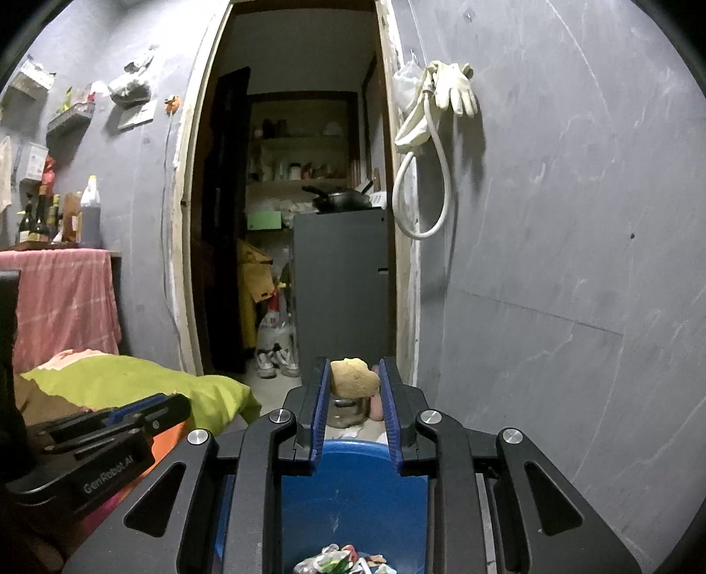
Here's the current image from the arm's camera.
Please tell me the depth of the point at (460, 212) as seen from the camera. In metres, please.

0.699 m.

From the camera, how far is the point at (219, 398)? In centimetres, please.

I'd say 28.6 cm.

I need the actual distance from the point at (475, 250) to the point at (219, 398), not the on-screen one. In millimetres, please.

Close to 655 mm.

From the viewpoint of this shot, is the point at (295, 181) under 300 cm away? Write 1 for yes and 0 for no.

1

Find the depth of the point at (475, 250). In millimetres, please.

653 mm, roughly.

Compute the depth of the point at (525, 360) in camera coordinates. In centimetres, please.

Roughly 46.8 cm from the viewpoint.

